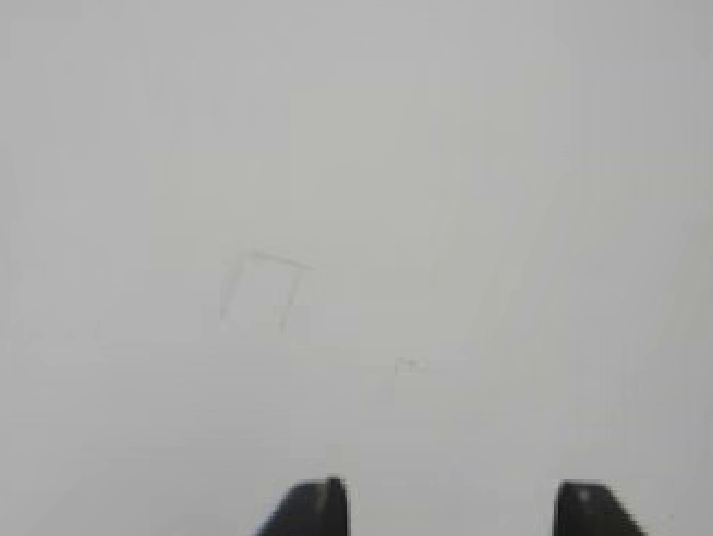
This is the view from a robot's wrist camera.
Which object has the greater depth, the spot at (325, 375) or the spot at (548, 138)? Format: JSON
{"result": "spot at (548, 138)"}
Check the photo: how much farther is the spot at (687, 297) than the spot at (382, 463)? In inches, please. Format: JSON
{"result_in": 3.0}
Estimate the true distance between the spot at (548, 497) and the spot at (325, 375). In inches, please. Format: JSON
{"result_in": 3.9}
